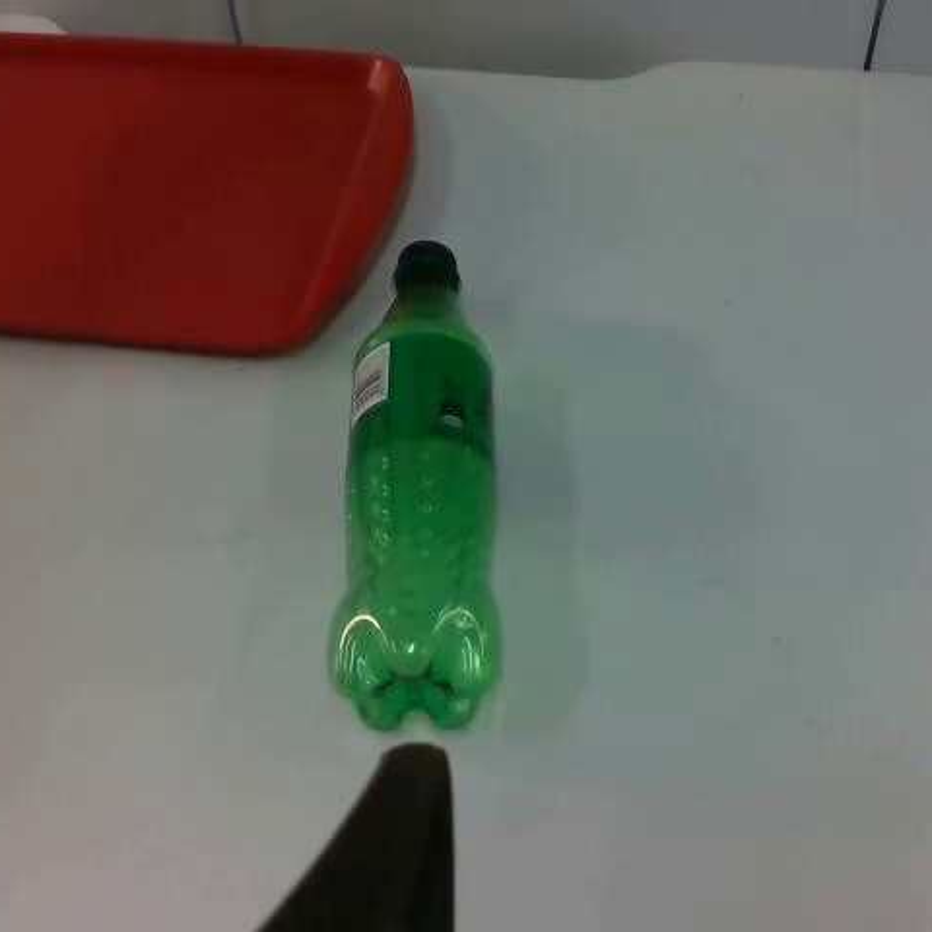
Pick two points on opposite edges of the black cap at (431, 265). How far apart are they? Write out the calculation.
Actual size ≈ 2.8 cm
Opposite edges: (396, 267), (454, 265)
Apparent size = √((454 − 396)² + (267 − 265)²) = 58 px
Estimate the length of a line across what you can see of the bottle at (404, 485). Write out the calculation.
Actual size ≈ 5.7 cm
Opposite edges: (346, 485), (494, 485)
Apparent size = 494 − 346 = 148 px
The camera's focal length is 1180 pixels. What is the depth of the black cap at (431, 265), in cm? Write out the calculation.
Distance from the camera = focal length × actual size / apparent size = 1180 × 2.8 / 58 = 57.0 cm
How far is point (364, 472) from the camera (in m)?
0.452
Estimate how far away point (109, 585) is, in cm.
48.5
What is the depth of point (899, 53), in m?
0.707
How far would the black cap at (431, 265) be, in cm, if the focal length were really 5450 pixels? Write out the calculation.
Distance from the camera = focal length × actual size / apparent size = 5450 × 2.8 / 58 = 263.1 cm
